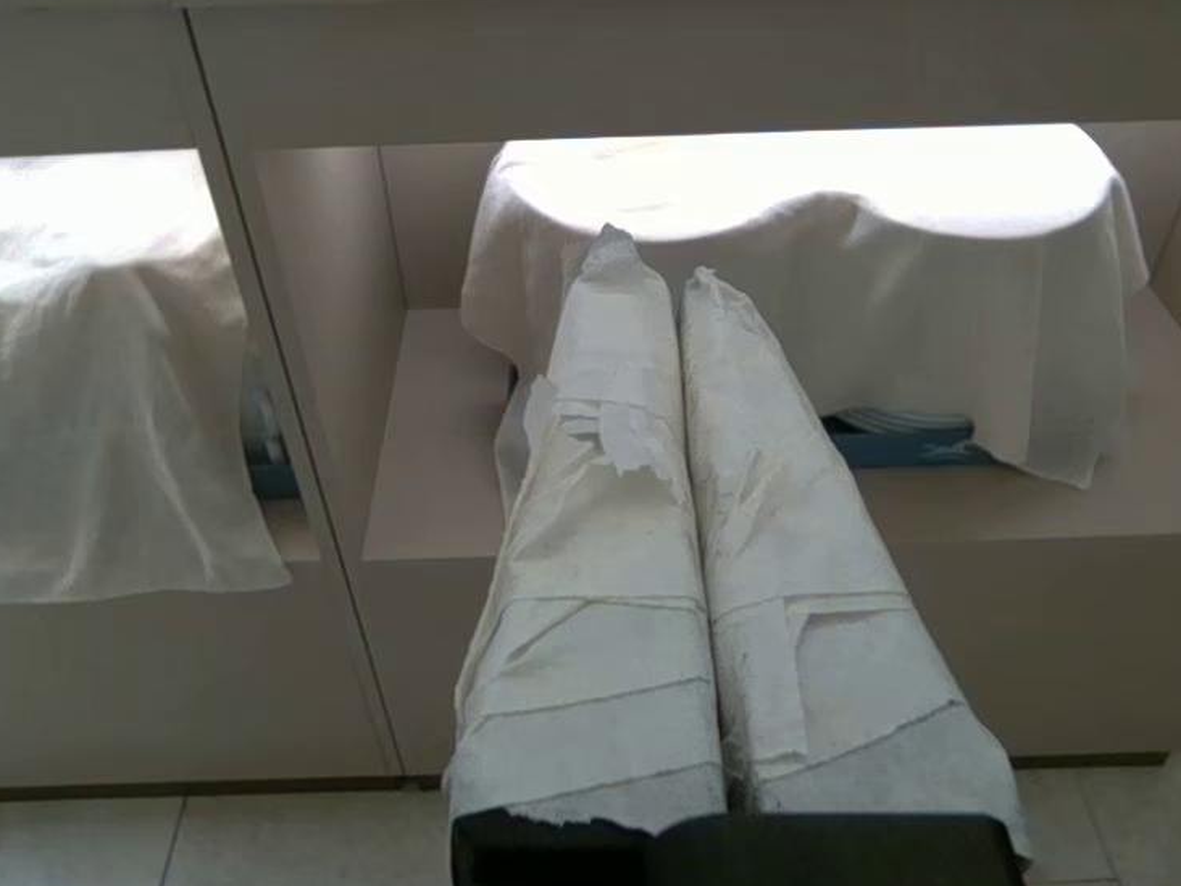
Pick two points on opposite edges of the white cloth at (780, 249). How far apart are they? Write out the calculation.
Actual size ≈ 52.9 cm
Edges: (484, 193), (1121, 314)
Size in pixels = √((1121 − 484)² + (314 − 193)²) = 648 px
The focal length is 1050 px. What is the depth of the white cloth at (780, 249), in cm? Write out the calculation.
Depth = focal length × actual size / size in pixels = 1050 × 52.9 / 648 = 85.7 cm
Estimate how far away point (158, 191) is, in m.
0.91
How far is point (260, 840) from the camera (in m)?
1.11
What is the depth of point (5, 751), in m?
1.07
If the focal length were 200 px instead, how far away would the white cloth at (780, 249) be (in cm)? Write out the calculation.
Depth = focal length × actual size / size in pixels = 200 × 52.9 / 648 = 16.3 cm
